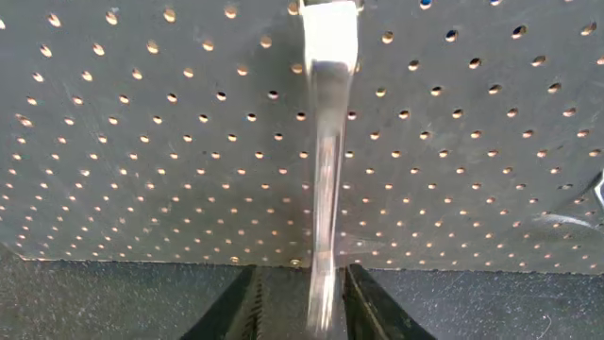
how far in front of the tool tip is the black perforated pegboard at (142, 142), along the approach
The black perforated pegboard at (142, 142): 9.3 cm.
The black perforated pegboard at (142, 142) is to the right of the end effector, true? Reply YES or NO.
NO
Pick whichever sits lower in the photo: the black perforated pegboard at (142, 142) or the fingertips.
In the photo, the fingertips appear lower than the black perforated pegboard at (142, 142).
